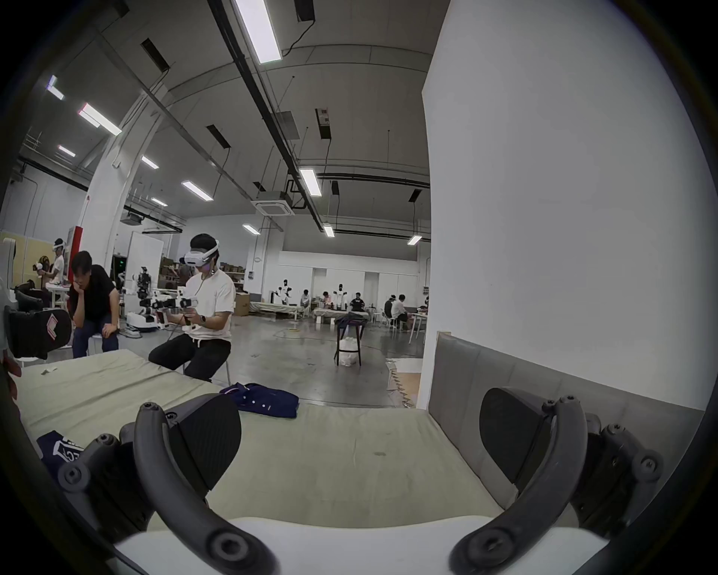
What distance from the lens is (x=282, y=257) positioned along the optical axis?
8776 mm

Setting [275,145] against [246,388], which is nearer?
[246,388]

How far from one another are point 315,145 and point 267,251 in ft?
16.908

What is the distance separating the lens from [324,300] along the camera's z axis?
28.410ft

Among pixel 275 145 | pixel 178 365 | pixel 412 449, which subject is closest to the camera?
pixel 412 449

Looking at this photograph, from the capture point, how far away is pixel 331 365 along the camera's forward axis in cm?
297.0

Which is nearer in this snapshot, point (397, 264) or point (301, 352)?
point (301, 352)

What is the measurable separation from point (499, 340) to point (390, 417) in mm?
544

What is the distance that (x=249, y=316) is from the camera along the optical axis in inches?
284.37

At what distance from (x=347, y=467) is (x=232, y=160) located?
27.465 ft

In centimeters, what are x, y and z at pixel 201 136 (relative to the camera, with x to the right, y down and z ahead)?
(-476.6, -457.6, 416.0)

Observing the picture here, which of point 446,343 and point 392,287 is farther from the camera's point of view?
point 392,287

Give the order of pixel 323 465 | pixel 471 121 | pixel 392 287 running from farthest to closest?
pixel 392 287
pixel 471 121
pixel 323 465

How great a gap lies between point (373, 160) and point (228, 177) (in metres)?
4.543

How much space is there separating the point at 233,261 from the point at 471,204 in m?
10.389

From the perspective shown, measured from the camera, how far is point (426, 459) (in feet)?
1.686

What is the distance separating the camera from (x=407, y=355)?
12.525 ft

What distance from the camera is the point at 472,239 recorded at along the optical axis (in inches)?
33.51

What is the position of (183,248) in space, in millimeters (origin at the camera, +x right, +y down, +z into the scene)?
(-9363, -2107, 8667)

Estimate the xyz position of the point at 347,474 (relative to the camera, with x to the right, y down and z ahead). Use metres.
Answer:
(-0.033, 0.523, 0.447)

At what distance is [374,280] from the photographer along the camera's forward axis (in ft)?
29.375

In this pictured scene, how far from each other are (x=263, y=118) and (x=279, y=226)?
685.1 centimetres

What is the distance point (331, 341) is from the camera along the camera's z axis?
15.426 ft
